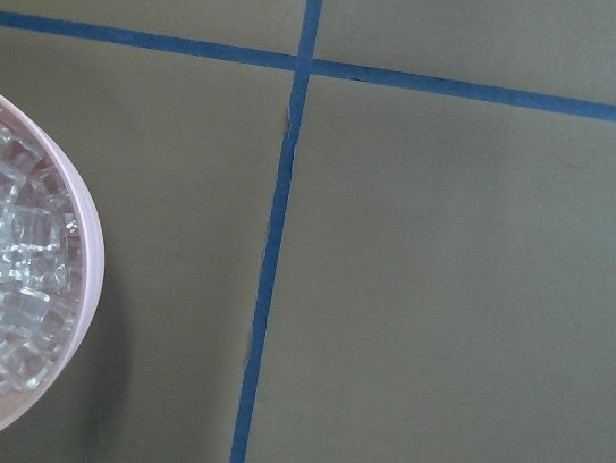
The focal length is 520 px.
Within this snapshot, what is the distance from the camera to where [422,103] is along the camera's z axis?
350 millimetres

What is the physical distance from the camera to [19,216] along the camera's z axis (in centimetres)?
29.8

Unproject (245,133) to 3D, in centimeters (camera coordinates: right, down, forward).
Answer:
(-4.2, -6.5, 35.0)

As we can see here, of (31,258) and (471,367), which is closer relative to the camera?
(31,258)

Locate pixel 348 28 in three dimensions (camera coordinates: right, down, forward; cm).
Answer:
(2.7, -13.3, 35.0)

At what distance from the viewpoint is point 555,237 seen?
0.35 meters

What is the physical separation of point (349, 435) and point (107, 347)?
17.5cm

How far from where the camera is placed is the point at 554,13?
34.9cm

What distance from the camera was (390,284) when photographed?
0.35 meters

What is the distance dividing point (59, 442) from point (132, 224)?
0.16 metres

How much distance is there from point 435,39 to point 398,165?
8.5 centimetres

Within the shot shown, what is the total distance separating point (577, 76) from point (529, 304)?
6.00 inches

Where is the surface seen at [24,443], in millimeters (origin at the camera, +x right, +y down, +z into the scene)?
(-196, 146, 353)

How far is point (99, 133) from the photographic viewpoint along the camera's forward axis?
350 mm

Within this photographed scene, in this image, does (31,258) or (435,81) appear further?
(435,81)

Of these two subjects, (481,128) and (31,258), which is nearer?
(31,258)

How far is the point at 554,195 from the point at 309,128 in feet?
0.55

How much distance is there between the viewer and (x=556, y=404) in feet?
1.16

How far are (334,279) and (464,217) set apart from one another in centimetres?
9.6

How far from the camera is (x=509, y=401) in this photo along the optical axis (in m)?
0.35

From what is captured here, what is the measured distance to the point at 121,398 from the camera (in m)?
0.35
